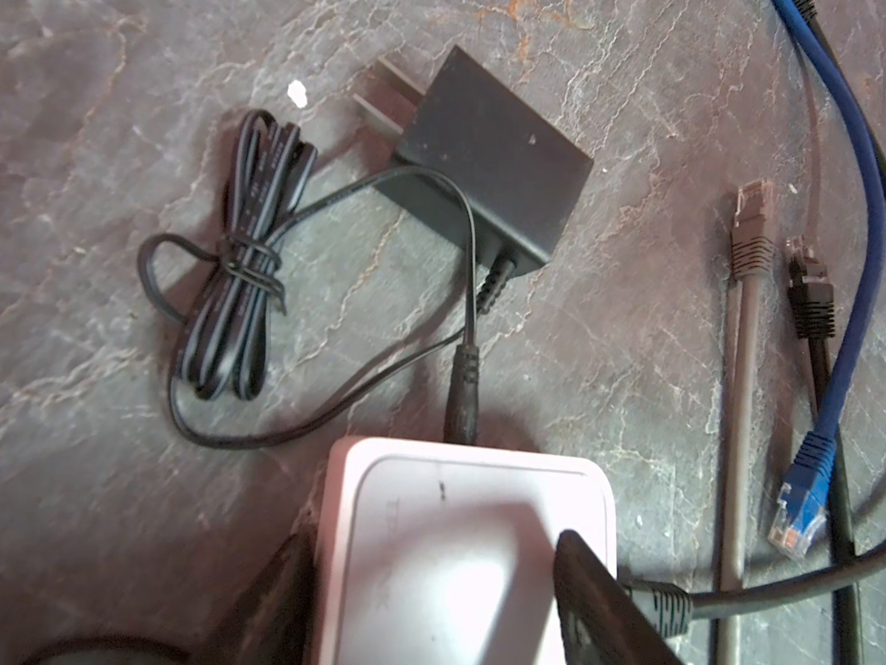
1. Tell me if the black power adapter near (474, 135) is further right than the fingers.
yes
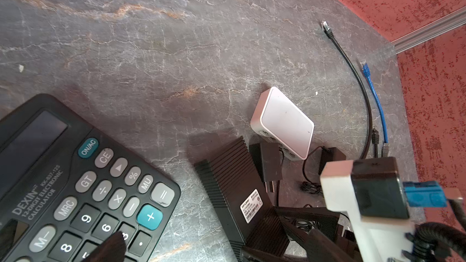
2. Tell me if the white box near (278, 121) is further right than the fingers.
yes
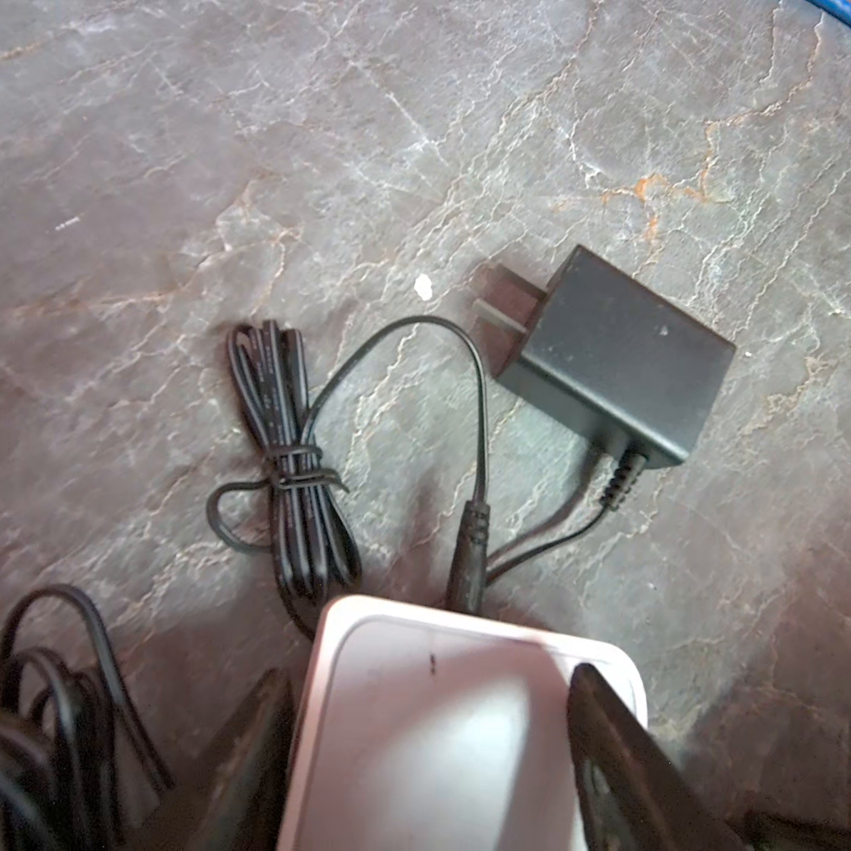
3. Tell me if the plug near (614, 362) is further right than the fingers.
yes
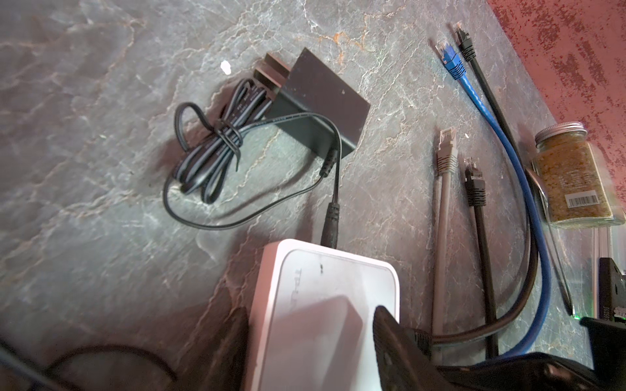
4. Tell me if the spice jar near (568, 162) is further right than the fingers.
yes
